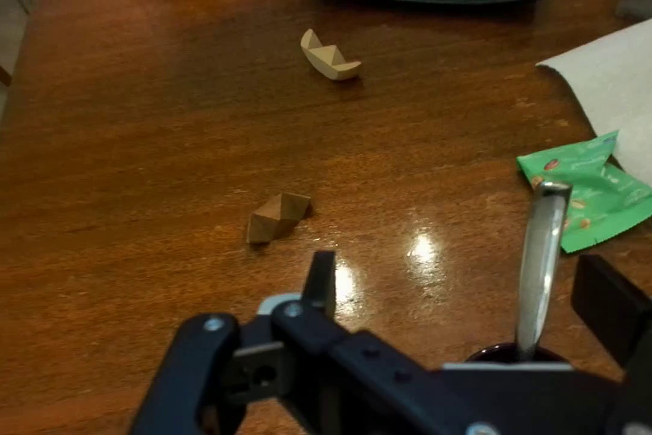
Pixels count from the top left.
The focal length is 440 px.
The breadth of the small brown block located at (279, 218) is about 0.029 metres.
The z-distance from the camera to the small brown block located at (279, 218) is 0.366 metres.
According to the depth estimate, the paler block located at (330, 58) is 0.436 metres from the camera.
